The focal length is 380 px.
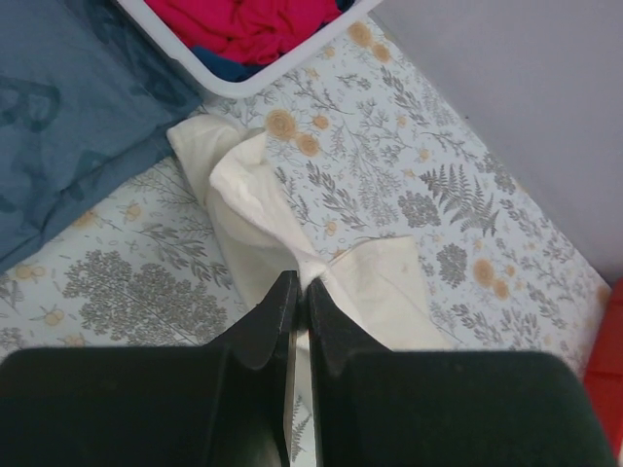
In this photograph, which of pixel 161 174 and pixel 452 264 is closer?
pixel 161 174

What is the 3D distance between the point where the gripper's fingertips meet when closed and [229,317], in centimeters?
26.5

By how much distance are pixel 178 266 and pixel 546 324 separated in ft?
1.831

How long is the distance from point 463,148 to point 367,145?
0.587ft

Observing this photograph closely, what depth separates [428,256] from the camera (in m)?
0.518

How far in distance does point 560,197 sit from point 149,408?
0.755 m

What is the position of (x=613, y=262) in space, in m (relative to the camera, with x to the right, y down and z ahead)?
(0.551, 0.045, 0.670)

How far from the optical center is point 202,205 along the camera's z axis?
0.399 m

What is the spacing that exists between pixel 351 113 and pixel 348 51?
9.4 centimetres

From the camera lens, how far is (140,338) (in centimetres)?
35.8

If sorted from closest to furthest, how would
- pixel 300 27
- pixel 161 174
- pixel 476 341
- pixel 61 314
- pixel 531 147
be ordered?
pixel 61 314, pixel 161 174, pixel 300 27, pixel 476 341, pixel 531 147

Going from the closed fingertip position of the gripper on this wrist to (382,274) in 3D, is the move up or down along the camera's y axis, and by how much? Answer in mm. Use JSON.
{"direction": "down", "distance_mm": 30}

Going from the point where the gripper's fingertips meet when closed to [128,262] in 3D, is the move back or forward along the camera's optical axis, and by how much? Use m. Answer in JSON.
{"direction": "forward", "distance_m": 0.216}

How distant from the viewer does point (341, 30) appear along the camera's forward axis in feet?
1.283

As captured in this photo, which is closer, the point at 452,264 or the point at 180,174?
the point at 180,174

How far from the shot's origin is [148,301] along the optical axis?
36.6cm

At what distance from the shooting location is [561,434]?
30mm

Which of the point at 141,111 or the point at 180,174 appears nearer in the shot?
the point at 141,111

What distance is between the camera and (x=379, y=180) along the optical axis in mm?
506

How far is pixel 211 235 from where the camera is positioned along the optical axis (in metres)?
0.402

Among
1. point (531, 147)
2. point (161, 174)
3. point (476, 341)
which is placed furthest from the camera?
point (531, 147)

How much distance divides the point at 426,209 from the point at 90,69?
1.405ft

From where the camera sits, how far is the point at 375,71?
53.8cm

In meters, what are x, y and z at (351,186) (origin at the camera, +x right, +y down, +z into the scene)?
(0.061, -0.064, 0.486)

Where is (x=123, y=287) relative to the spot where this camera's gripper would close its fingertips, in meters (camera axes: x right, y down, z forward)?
(-0.170, 0.030, 0.210)

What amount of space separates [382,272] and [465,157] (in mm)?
247

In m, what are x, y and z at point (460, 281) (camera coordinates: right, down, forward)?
(0.220, 0.063, 0.534)
